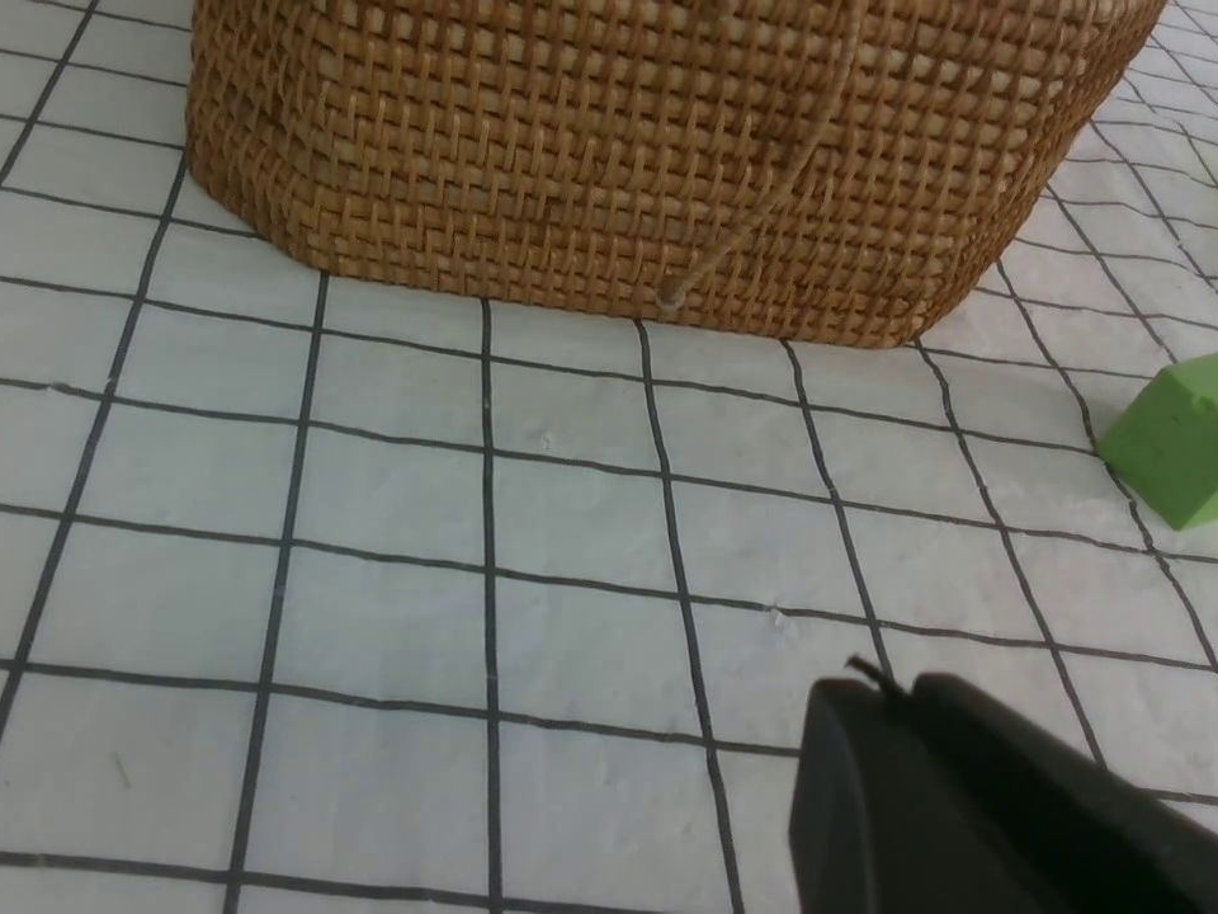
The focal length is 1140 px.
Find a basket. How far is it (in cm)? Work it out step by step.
Pixel: (645, 141)
Edges: (190, 173), (1052, 173)
Span in pixels = 1052 - 190 = 862 px
True span ~ 25.4 cm
Distance = focal length * true span / span in pixels = 1140 * 25.4 / 862 = 33.6 cm
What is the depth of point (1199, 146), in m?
0.53
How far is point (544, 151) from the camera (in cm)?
30.8
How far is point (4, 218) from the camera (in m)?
0.32
